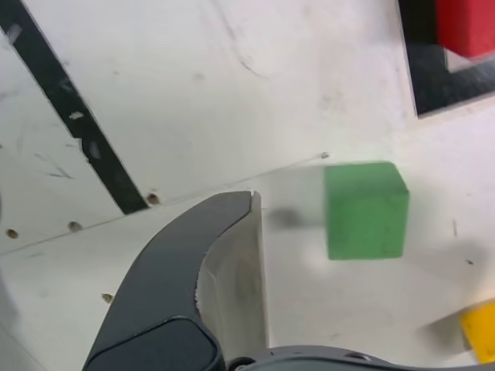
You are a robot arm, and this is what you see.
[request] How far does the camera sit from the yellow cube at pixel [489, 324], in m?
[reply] The camera is 0.260 m from the yellow cube at pixel [489, 324].
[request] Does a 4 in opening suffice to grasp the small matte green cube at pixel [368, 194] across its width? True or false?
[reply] true
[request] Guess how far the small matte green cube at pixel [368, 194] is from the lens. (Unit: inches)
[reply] The camera is 7.4 in from the small matte green cube at pixel [368, 194].
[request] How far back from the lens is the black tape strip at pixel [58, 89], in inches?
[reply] It's 8.4 in away.
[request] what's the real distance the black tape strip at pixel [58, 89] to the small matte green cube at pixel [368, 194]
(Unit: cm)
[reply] Close to 18.0 cm.
